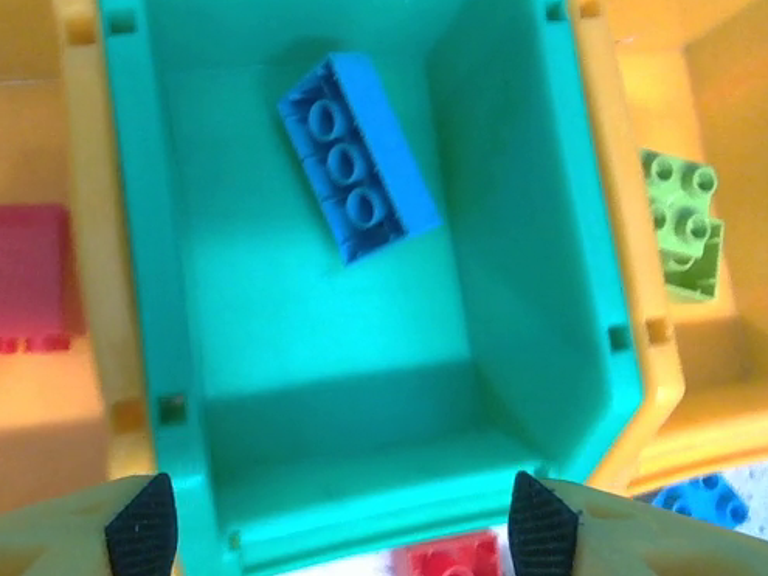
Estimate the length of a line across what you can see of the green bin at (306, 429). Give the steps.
True span ≈ 12.1 cm
Edges: (133, 257), (613, 196)
Span in pixels = √((613 - 133)² + (257 - 196)²) = 484 px
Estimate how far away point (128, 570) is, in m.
0.07
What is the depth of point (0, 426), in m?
0.20
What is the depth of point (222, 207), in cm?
21.3
